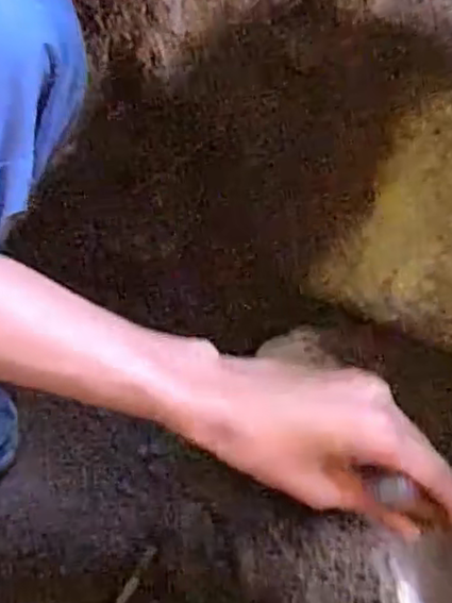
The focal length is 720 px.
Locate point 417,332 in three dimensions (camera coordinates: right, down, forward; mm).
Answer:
(140, 21, 555)

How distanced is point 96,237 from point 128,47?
0.524 feet

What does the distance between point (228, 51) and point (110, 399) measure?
0.34m

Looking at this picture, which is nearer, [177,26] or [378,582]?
[177,26]

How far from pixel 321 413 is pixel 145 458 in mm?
323

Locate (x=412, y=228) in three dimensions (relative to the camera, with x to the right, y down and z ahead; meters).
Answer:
(0.134, -0.055, 0.536)

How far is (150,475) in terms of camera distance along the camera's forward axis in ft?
2.16

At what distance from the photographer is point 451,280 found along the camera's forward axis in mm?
499

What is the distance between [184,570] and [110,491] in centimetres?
9.2

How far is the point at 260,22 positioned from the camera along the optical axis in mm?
569

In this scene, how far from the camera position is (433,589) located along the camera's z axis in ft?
1.99

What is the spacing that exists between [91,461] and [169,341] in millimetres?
303

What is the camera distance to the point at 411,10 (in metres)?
0.59

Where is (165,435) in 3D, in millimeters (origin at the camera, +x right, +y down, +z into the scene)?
(-57, 119, 663)

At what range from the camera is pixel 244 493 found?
0.66 meters

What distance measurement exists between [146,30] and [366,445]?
14.74 inches

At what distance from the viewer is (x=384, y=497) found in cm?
38.1

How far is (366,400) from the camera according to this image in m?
0.37

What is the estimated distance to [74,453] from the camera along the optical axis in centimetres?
64.2
